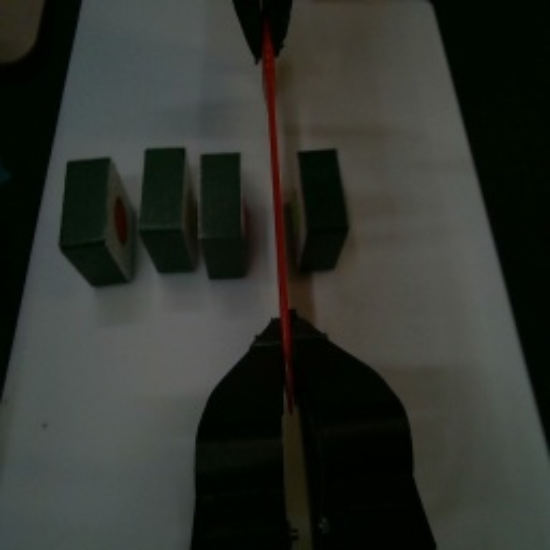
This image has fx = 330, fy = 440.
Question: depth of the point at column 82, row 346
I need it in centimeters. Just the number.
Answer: 15.1

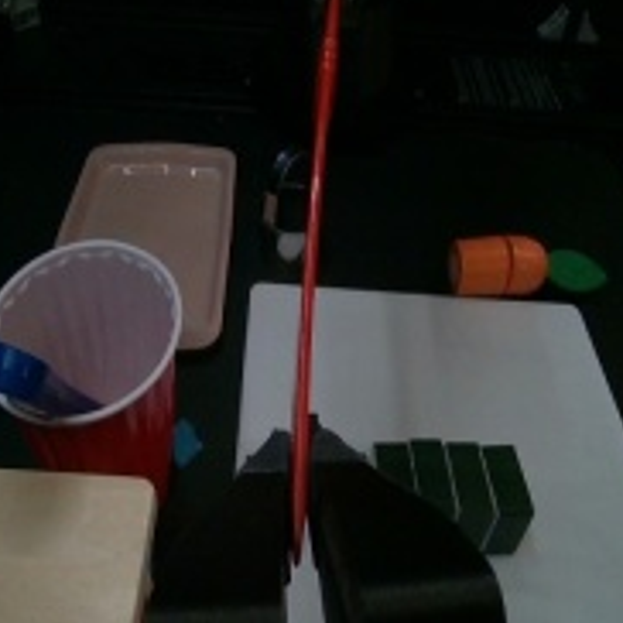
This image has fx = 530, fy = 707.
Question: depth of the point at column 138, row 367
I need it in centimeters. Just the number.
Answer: 31.1

